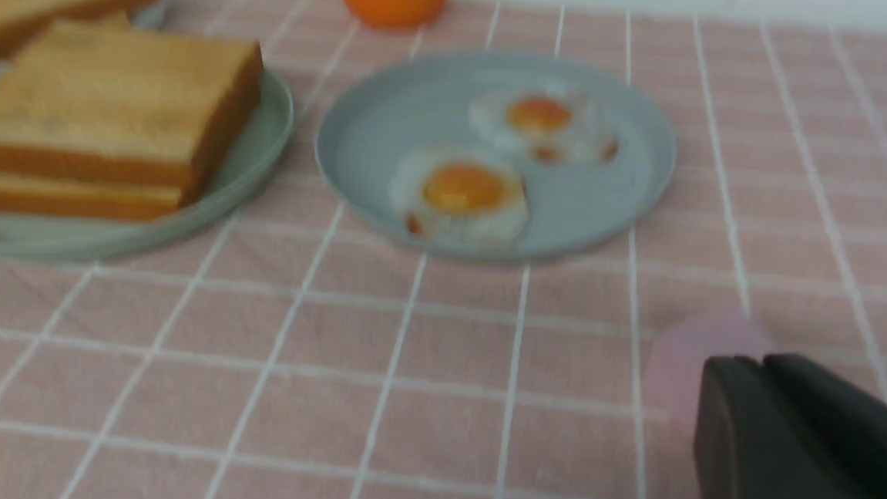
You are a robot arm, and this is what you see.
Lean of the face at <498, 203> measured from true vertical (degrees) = 68
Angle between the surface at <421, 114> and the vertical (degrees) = 90
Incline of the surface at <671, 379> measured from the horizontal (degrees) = 78
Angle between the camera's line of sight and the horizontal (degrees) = 43
